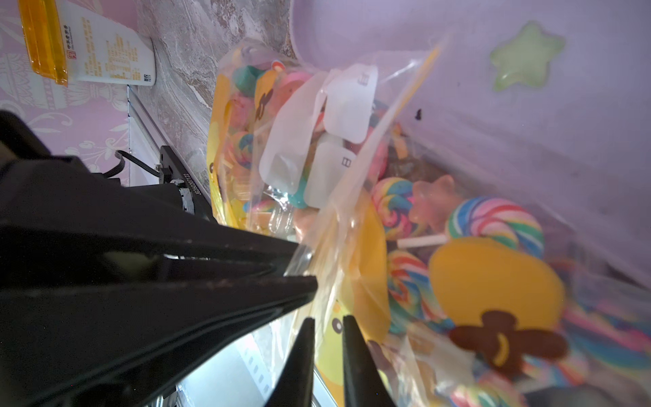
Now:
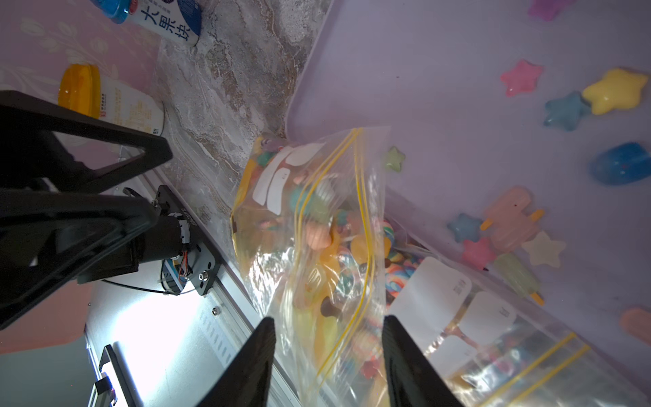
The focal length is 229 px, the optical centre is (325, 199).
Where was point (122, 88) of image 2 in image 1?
[92, 18]
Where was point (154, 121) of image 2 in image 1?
[143, 64]
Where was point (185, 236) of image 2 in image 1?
[188, 208]
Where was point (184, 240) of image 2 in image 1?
[188, 212]
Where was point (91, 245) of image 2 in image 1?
moved
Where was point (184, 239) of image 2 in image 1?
[188, 211]
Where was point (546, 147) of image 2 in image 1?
out of view
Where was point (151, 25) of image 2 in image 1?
out of view
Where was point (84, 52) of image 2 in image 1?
out of view
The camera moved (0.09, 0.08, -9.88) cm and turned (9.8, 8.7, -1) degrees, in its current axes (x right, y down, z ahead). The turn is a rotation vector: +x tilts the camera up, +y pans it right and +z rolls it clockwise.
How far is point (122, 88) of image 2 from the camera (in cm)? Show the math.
Match in image 1: (92, 18)
Lens distortion: small, but non-square pixels can throw off triangulation
Estimated depth ≈ 36.0 cm
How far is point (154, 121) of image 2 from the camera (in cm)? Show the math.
Match in image 1: (143, 64)
Lens distortion: small, but non-square pixels can throw off triangulation
Estimated depth ≈ 40.3 cm
